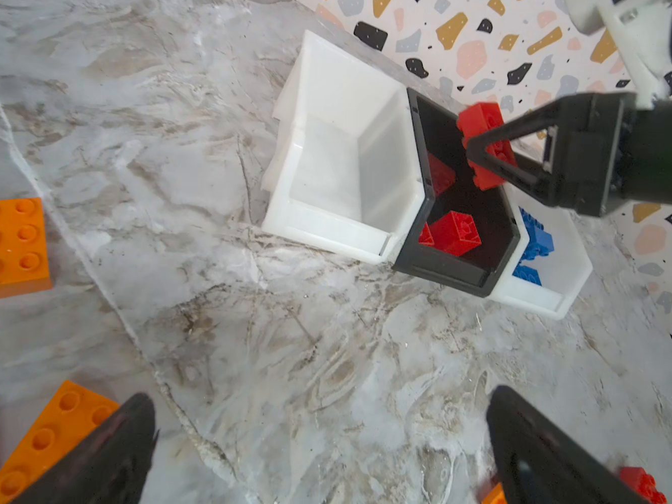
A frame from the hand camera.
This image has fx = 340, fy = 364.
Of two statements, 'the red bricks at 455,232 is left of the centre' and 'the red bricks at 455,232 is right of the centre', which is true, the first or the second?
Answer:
the second
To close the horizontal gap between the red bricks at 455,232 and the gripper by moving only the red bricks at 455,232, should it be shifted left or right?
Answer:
left
